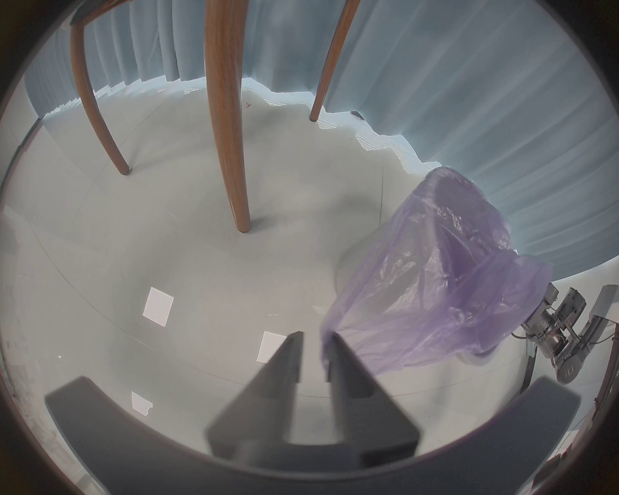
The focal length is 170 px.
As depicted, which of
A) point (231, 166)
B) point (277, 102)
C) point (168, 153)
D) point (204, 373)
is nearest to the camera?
point (231, 166)

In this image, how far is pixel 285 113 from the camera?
440mm

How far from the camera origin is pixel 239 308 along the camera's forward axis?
0.28 m

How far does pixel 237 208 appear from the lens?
0.23m

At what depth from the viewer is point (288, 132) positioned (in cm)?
41.7

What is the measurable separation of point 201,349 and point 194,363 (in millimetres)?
37

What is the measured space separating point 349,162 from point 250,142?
0.910 feet

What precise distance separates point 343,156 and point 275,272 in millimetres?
376

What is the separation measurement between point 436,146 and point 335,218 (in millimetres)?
495

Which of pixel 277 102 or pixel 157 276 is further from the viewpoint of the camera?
pixel 277 102

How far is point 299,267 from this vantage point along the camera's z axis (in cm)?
32.7

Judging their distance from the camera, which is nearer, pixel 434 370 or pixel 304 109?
pixel 434 370

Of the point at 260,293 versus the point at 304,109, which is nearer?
the point at 260,293

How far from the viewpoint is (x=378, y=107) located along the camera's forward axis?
1.357 ft

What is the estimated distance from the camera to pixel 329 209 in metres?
0.38

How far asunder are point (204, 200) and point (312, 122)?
0.41 m

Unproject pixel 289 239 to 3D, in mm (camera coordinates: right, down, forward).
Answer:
(-41, -16, 335)

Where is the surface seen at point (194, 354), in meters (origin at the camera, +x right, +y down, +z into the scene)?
(-0.216, 0.200, 0.240)

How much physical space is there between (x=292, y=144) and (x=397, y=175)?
1.157 feet

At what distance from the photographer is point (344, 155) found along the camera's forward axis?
0.45 meters

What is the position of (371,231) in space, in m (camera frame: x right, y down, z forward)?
(0.153, -0.041, 0.395)

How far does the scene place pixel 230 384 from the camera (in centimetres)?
24.4

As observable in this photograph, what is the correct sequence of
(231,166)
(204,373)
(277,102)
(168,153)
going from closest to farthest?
(231,166) → (204,373) → (168,153) → (277,102)
